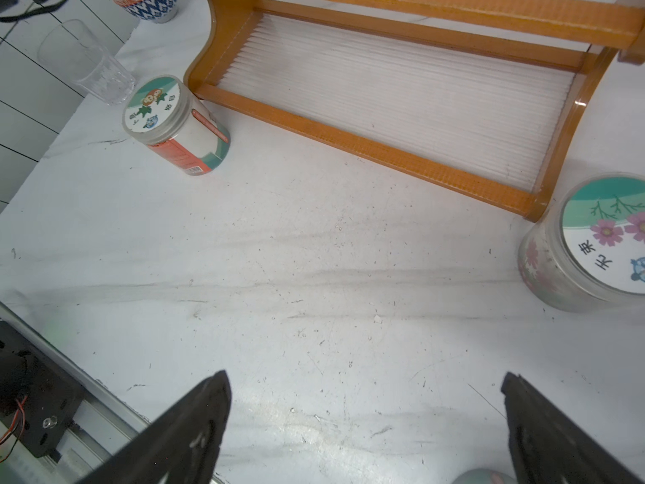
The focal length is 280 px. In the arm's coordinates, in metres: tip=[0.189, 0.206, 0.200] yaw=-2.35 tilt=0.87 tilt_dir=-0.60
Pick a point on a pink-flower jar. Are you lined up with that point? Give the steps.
Pink-flower jar: pixel (609, 249)
Going straight down, the gripper lands at: (406, 370)
Error right in the image ≈ 0.140 m
Error up in the image ≈ 0.071 m
Image right, in the arm's axes = (cos(yaw), sin(yaw)) = (cos(-2.35), sin(-2.35)) = (-0.703, -0.711)
Image up, in the arm's axes = (-sin(yaw), cos(yaw)) = (0.711, -0.703)
Move = error right · image right + error up · image up = 0.140 · (-0.703, -0.711) + 0.071 · (0.711, -0.703) = (-0.048, -0.149) m
New position = tip + move = (0.189, 0.206) + (-0.048, -0.149) = (0.141, 0.057) m
Length of the move = √((-0.048)² + (-0.149)²) = 0.157 m
Lined up (within 0.02 m)? 0.157 ≥ 0.02, so no
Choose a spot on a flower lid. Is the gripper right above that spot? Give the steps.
Flower lid: pixel (632, 240)
Going straight down, the gripper lands at: (406, 370)
Error right in the image ≈ 0.154 m
Error up in the image ≈ 0.076 m
Image right, in the arm's axes = (cos(yaw), sin(yaw)) = (cos(-2.35), sin(-2.35)) = (-0.703, -0.711)
Image up, in the arm's axes = (-sin(yaw), cos(yaw)) = (0.711, -0.703)
Move = error right · image right + error up · image up = 0.154 · (-0.703, -0.711) + 0.076 · (0.711, -0.703) = (-0.054, -0.163) m
New position = tip + move = (0.189, 0.206) + (-0.054, -0.163) = (0.135, 0.043) m
Length of the move = √((-0.054)² + (-0.163)²) = 0.172 m
Lined up (within 0.02 m)? 0.172 ≥ 0.02, so no
